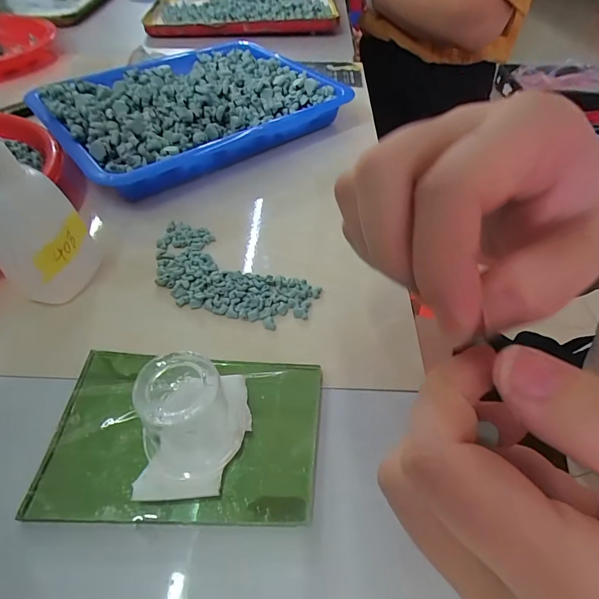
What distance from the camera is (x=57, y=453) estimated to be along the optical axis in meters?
0.147

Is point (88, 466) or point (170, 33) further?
point (170, 33)

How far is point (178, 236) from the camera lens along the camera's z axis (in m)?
0.231

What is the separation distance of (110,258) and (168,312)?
0.185 ft

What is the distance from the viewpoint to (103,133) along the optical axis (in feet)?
0.842

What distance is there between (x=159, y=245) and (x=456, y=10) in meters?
0.589

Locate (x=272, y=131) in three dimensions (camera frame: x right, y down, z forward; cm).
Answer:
(-2.0, -12.5, 28.6)

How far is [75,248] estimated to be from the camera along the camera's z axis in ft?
0.643

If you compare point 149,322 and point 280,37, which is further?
point 280,37

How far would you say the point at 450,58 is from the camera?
2.130 ft

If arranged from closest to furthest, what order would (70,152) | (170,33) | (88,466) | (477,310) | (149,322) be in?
1. (477,310)
2. (88,466)
3. (149,322)
4. (70,152)
5. (170,33)

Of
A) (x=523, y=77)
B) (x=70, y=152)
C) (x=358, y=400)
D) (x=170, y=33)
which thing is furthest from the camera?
(x=523, y=77)

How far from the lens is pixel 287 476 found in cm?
14.4

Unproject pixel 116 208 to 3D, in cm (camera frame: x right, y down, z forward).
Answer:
(-11.9, -5.9, 25.1)

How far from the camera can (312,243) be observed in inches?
9.31

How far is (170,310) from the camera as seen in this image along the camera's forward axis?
0.199m

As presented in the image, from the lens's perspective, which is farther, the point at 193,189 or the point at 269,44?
the point at 269,44

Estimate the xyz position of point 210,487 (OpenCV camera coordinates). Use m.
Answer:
(-0.032, 0.068, 0.139)

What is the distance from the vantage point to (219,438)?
0.488 ft

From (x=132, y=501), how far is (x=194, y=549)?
27 mm

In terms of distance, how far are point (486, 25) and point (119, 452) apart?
0.675 m

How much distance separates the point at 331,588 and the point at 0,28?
2.048 feet

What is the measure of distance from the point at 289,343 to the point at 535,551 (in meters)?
0.128
